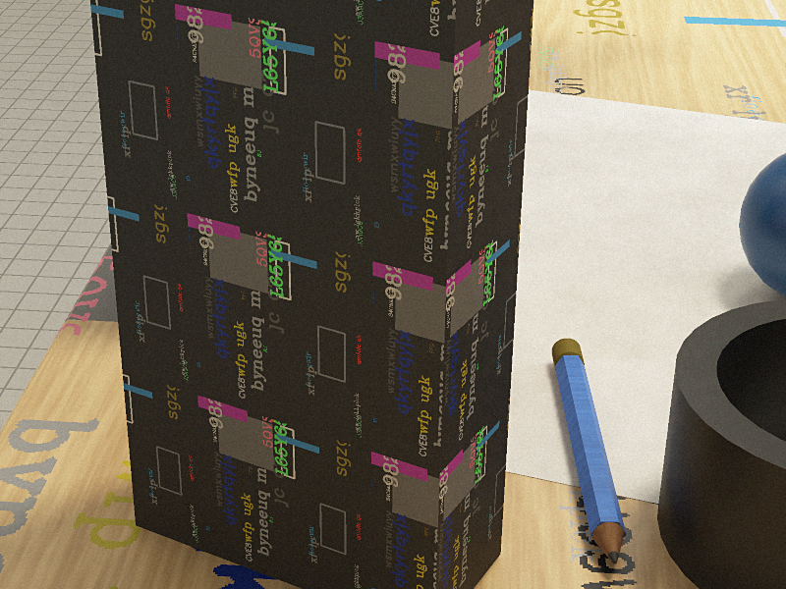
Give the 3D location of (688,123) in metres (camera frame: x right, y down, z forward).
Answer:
(0.138, -0.080, 0.677)

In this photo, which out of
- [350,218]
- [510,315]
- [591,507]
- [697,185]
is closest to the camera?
[350,218]

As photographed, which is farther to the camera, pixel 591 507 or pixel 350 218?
pixel 591 507

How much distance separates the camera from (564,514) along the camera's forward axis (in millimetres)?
406

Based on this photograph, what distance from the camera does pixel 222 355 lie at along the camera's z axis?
354mm

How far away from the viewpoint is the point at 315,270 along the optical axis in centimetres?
32.9

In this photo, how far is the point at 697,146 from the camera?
0.65m

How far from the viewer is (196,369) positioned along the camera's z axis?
1.184 feet

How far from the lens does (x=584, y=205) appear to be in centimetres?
59.2

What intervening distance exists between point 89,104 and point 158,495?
2.72m

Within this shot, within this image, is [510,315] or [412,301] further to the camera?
[510,315]

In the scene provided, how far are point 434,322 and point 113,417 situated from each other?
164mm

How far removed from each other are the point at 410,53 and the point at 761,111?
438 millimetres

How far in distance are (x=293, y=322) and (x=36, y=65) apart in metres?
3.04

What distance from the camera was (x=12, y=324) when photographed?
217.9cm

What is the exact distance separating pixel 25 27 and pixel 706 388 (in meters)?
3.31

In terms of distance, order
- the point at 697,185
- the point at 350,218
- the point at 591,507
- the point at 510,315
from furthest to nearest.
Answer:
the point at 697,185, the point at 591,507, the point at 510,315, the point at 350,218

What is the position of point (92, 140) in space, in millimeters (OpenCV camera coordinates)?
(-589, -302, 2835)

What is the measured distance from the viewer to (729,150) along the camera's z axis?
648mm

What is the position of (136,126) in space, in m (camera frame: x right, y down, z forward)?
(-0.060, -0.039, 0.337)

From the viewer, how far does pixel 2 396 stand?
2.00 meters

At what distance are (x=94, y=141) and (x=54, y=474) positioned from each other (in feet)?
8.15

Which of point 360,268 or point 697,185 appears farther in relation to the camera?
point 697,185
